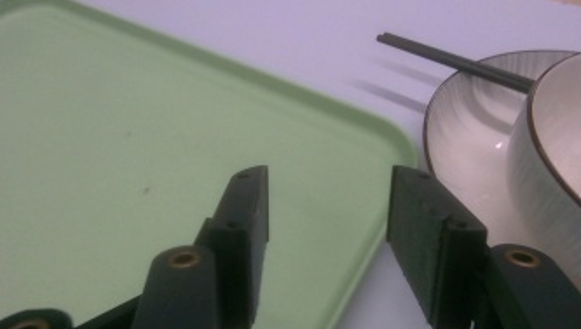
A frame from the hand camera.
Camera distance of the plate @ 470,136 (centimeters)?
21.8 cm
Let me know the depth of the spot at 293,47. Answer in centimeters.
29.9 cm
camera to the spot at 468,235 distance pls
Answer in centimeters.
7.0 cm
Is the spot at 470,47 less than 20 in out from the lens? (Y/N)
Y
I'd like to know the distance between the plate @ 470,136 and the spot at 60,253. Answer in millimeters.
229 mm
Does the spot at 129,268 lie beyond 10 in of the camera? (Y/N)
N
